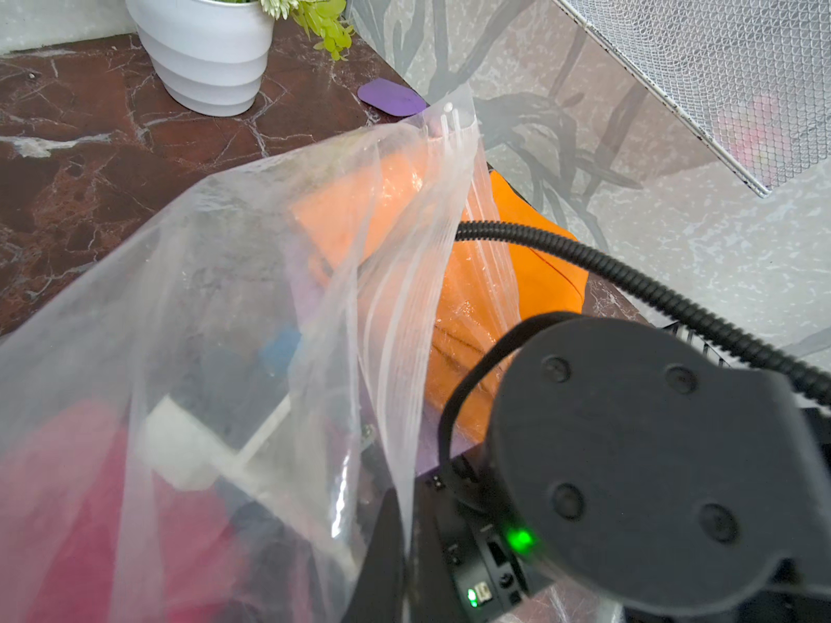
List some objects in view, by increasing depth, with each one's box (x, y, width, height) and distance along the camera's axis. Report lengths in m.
- white plant pot: [126, 0, 148, 116]; 0.305 m
- purple object: [357, 78, 70, 39]; 0.480 m

